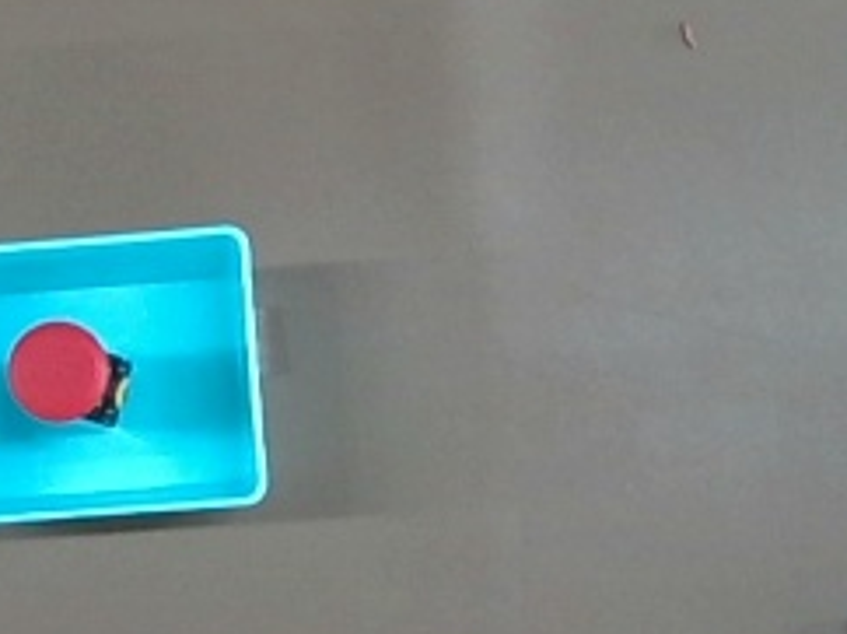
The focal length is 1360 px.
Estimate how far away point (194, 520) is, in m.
0.60
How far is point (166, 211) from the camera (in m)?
0.60
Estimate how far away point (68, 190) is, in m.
0.60
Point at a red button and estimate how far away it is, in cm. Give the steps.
Pixel: (57, 369)
Edges: (8, 373), (110, 373)
Apparent size = 110 - 8 = 102 px
Physical size ≈ 3.9 cm
Depth = focal length * physical size / apparent size = 1360 * 3.9 / 102 = 52.0 cm
